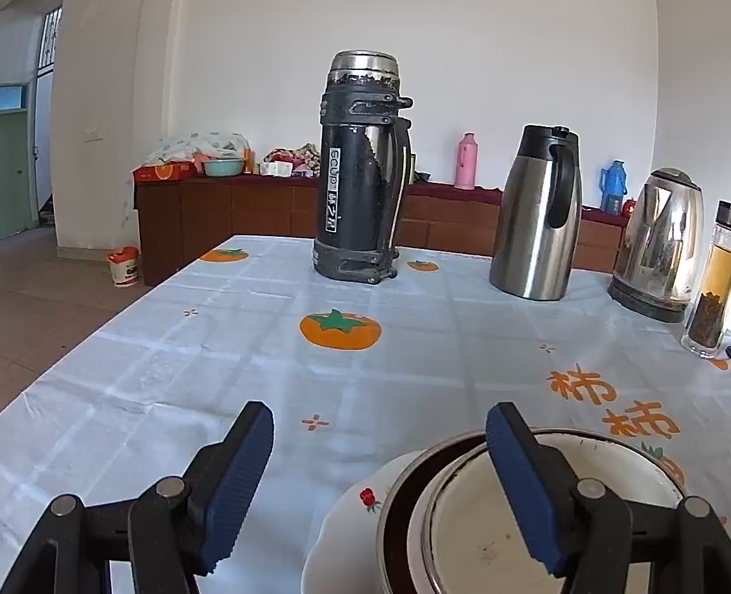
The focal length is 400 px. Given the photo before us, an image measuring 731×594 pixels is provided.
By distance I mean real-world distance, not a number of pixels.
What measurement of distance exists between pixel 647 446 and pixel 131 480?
15.39 inches

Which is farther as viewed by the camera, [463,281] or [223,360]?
[463,281]

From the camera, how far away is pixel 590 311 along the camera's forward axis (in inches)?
20.54

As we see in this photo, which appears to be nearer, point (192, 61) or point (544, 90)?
point (544, 90)

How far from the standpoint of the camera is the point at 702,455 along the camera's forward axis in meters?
0.23

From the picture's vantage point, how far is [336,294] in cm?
52.0

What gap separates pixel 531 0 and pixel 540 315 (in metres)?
2.59

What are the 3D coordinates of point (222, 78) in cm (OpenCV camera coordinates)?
(-103.9, -157.7, 240.5)

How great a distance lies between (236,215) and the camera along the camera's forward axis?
90.92 inches

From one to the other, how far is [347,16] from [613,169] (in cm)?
205.1

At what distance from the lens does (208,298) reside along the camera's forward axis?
0.48 m

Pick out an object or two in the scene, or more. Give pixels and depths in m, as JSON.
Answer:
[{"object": "flowered plate", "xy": [338, 589], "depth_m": 0.127}]

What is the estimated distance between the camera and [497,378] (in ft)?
1.15

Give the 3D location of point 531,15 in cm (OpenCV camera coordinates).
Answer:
(107.7, -187.1, 194.6)

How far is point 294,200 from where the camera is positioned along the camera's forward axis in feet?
7.34

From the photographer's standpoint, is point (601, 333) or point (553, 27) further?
point (553, 27)

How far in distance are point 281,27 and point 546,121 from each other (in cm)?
190.3

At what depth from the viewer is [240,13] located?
2.20 m
